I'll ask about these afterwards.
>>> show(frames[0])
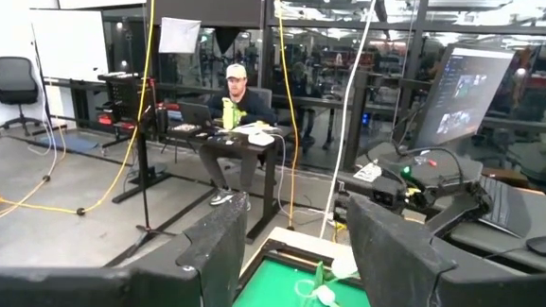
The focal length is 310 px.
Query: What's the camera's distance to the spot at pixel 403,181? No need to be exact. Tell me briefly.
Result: Around 62 centimeters.
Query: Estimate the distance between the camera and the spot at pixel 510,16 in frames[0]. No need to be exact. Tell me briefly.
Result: Depth: 278 centimeters.
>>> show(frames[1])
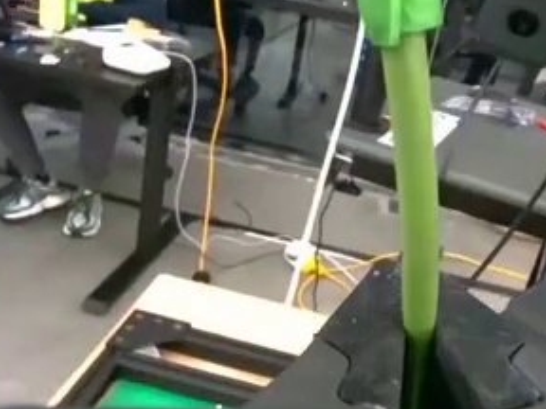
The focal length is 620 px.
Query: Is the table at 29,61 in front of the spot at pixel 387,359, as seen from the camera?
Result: Nope
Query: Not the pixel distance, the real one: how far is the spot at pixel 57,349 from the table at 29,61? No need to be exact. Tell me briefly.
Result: Roughly 79 centimeters in a straight line.
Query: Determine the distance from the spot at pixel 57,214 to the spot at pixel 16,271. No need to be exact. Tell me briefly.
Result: 40 centimeters
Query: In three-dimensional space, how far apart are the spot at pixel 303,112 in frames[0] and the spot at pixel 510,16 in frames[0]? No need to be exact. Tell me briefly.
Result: Roughly 215 centimeters in a straight line.
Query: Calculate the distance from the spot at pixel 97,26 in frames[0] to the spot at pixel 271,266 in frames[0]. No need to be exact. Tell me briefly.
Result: About 385 centimeters.
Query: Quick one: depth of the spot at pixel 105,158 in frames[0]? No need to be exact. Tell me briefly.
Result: Estimated at 356 centimeters.
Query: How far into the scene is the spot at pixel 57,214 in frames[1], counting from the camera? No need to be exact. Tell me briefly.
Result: Looks like 247 centimeters.
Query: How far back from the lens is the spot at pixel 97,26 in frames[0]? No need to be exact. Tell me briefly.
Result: Roughly 356 centimeters.
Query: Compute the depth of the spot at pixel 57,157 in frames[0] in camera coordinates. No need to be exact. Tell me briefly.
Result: 358 centimeters from the camera.
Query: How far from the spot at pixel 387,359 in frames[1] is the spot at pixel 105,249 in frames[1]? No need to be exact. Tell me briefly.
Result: Around 232 centimeters.
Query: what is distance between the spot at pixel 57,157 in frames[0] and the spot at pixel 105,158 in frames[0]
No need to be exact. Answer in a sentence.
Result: I get 59 centimeters.
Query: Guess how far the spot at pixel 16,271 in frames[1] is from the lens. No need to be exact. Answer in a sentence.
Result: The camera is 211 centimeters from the spot at pixel 16,271 in frames[1].
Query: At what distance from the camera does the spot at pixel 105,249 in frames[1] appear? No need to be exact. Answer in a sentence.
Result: Its depth is about 231 centimeters.
